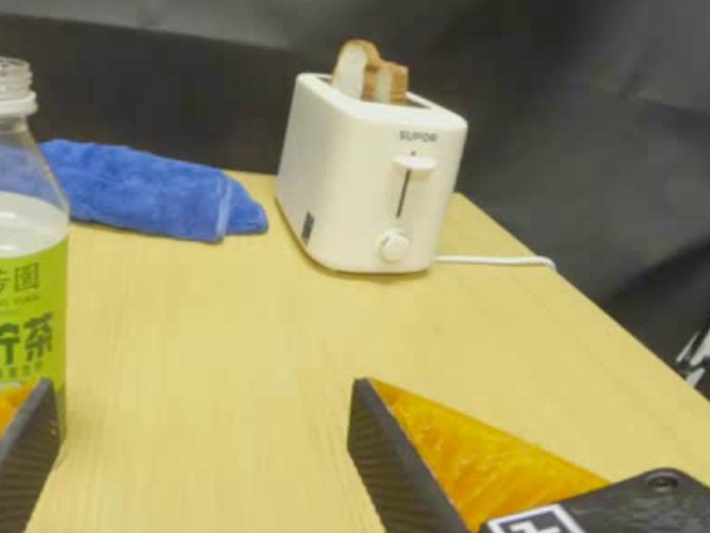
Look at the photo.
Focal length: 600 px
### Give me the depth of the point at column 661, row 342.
862 millimetres

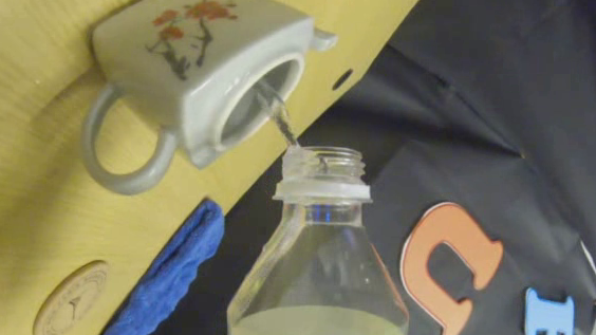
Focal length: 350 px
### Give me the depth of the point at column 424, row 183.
809 millimetres

